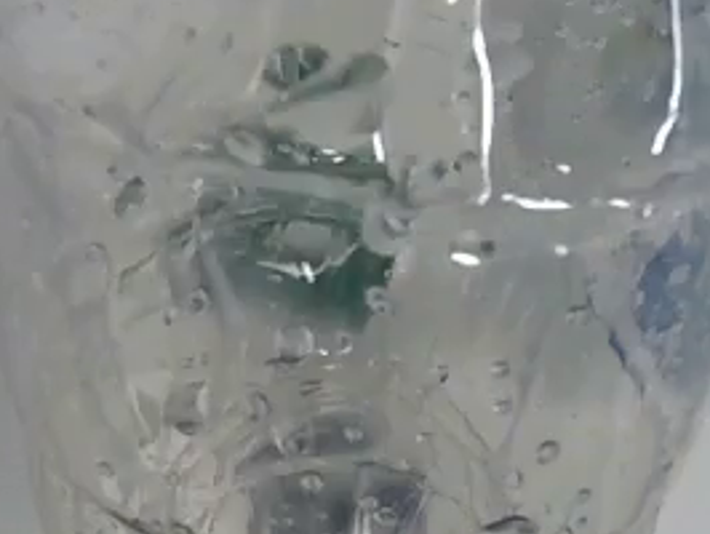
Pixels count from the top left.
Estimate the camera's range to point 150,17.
approx. 18.8 centimeters
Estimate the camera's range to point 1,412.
approx. 36.8 centimeters
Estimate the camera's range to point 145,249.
approx. 18.2 centimeters
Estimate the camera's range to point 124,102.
approx. 18.5 centimeters
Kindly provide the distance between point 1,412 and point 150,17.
approx. 22.3 centimeters
